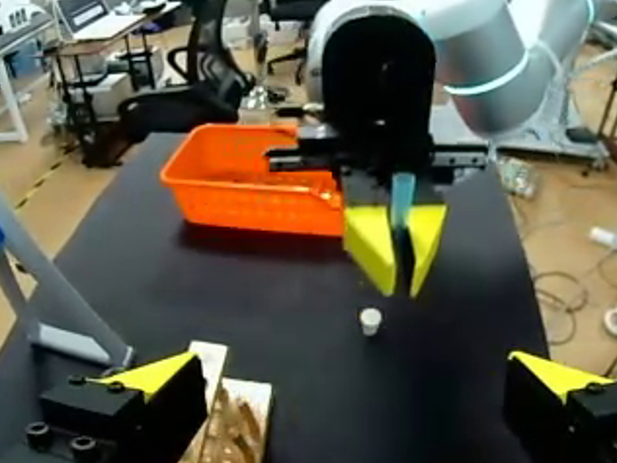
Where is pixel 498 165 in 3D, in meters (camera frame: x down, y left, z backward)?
(-0.331, -0.957, -1.922)

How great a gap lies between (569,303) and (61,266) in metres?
1.58

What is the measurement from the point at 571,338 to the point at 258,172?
1241 millimetres

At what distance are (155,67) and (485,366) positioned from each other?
2.82m

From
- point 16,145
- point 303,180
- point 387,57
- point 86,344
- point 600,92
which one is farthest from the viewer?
point 600,92

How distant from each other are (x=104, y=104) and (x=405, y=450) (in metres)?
2.65

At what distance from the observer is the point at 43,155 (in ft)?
7.74

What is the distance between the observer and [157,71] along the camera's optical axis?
263.1 cm

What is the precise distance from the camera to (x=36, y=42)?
3629mm

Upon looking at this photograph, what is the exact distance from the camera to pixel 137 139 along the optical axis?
145.9 cm

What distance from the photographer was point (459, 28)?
30.9 cm

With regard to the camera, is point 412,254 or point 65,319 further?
point 65,319

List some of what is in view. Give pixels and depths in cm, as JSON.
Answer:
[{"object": "tube", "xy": [401, 202], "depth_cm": 18.5}]

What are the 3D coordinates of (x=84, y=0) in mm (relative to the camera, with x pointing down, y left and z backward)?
(-1195, 1241, -1739)

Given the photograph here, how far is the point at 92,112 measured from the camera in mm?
2002

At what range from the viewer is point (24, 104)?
3116 mm

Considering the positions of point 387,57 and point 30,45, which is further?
point 30,45

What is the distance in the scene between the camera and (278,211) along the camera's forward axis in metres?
0.55
